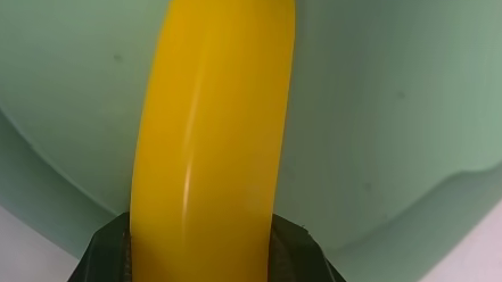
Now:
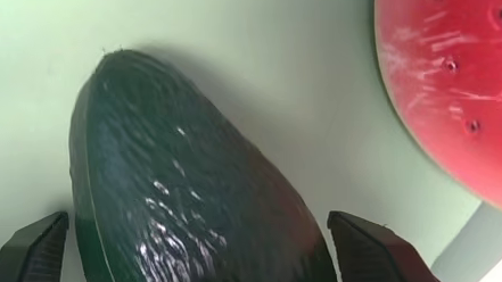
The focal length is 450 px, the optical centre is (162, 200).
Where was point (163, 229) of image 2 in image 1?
out of view
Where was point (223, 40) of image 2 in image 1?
out of view
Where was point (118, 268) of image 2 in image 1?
moved
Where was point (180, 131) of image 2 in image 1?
out of view
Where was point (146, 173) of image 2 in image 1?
out of view
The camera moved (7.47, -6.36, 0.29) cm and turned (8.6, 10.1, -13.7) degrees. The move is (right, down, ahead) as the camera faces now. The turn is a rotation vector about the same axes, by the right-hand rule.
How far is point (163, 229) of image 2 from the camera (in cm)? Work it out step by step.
Match in image 1: out of view, so can't triangulate
Depth by eye ≈ 10.2 cm
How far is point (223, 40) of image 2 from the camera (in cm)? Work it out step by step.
Match in image 1: out of view, so can't triangulate
Depth by eye ≈ 13.7 cm
